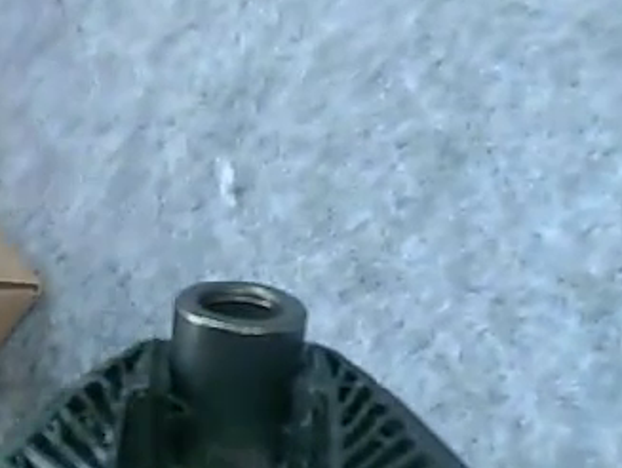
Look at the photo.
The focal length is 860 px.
Query: Let me know the depth of the spot at (71, 8). Use millimetres.
Result: 210 mm.
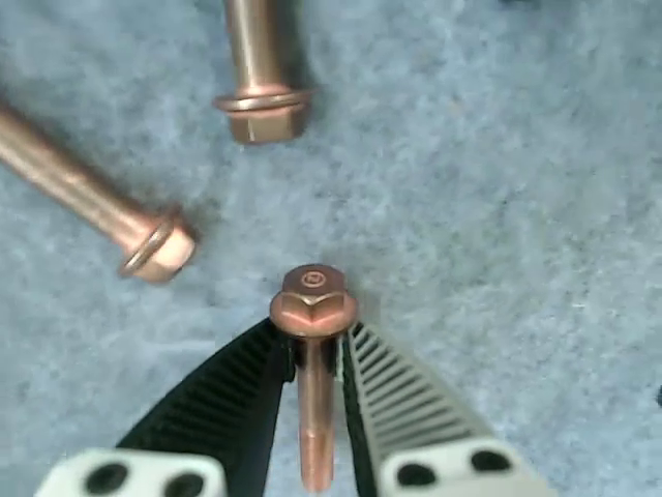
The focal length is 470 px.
Query: Let me know the depth of the spot at (522, 36). Use millimetres.
Result: 108 mm.
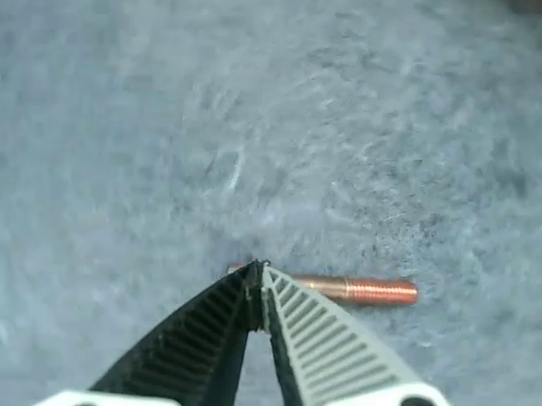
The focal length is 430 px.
Query: Let me know the depth of the loose bolt at pixel (352, 289). Use millimetres.
Result: 176 mm.
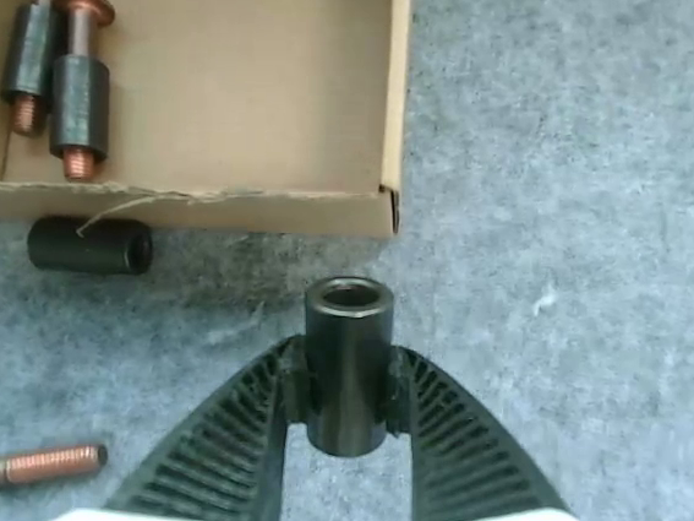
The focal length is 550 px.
Query: Let me know the depth of the spot at (324, 275). Use millimetres.
Result: 197 mm.
